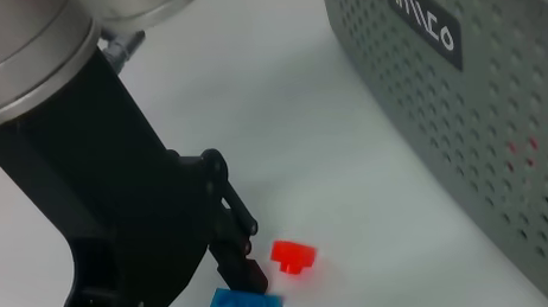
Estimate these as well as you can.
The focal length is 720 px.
Width-wise, the small red block comes in at 2.0cm.
